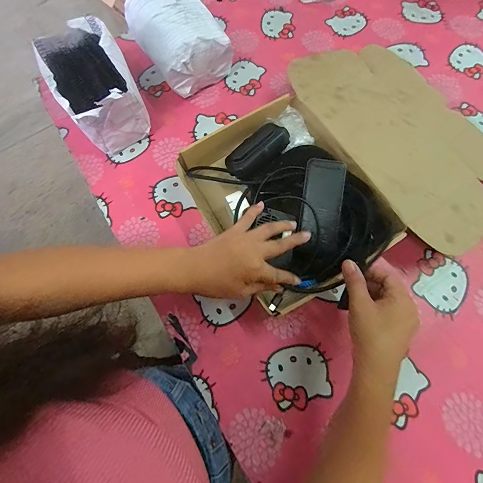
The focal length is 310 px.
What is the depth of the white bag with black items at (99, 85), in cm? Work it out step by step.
Edges: (68, 20), (136, 143)
Physical size: about 23.7 cm
Size in the image = sqrt((136 - 68)^2 + (143 - 20)^2) = 141 px
Distance = focal length * physical size / size in the image = 310 * 23.7 / 141 = 52.1 cm
